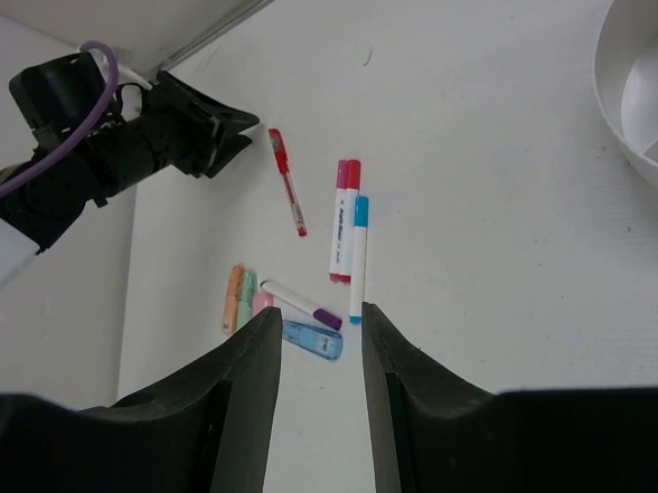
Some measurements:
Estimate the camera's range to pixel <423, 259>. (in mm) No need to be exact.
382 millimetres, roughly.
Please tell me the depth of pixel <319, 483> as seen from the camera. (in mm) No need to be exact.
Its depth is about 422 millimetres.
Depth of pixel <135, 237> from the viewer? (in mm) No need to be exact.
Maybe 763 millimetres.
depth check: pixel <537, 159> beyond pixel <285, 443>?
no
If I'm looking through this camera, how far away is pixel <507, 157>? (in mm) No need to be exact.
About 345 millimetres from the camera.
